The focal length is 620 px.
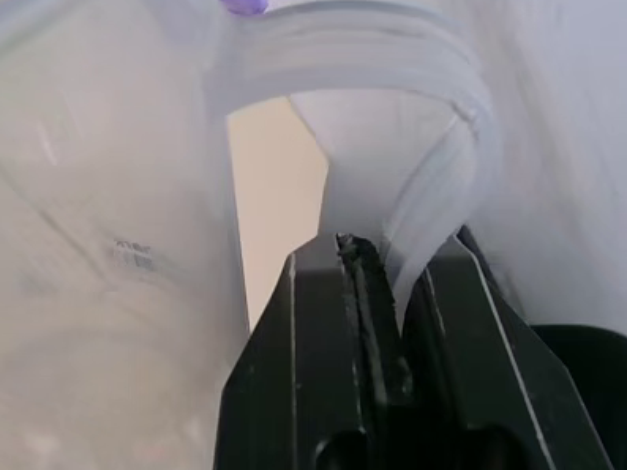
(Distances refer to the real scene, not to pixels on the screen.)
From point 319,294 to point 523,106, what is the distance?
2.109 ft

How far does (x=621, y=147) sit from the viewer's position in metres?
0.673

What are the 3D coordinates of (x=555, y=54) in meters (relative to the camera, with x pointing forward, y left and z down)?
(0.613, -0.237, -0.177)

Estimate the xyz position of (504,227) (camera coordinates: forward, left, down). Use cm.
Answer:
(77.7, -23.9, -0.8)

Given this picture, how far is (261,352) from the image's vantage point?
6.2 cm

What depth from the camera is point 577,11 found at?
0.584 meters

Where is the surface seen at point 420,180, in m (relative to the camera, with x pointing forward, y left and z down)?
(0.074, -0.013, -0.006)

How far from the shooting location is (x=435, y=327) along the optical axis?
2.46 inches

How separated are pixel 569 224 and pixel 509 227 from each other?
0.072 m

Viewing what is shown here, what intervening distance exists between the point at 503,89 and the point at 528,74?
2.8 cm

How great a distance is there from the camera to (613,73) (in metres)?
0.617

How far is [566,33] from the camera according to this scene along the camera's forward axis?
1.962 feet

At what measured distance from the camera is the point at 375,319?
0.219 ft

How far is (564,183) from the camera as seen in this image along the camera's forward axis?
72.0 cm

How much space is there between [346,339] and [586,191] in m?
0.735

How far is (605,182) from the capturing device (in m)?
0.709
